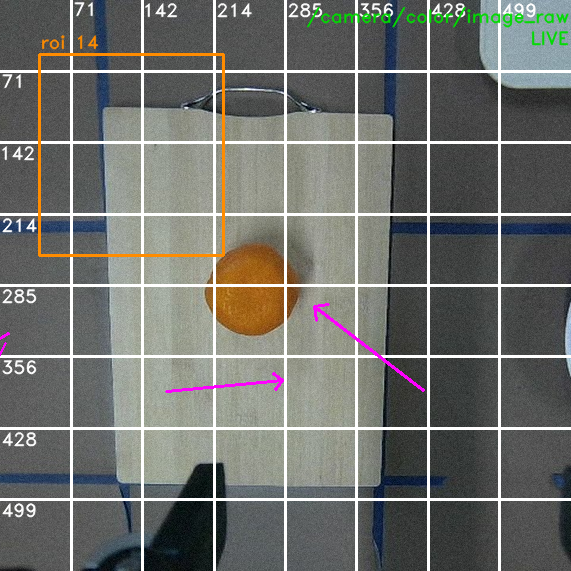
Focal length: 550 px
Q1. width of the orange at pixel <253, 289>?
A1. 72 mm.

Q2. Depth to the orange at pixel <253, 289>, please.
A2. 420 mm.

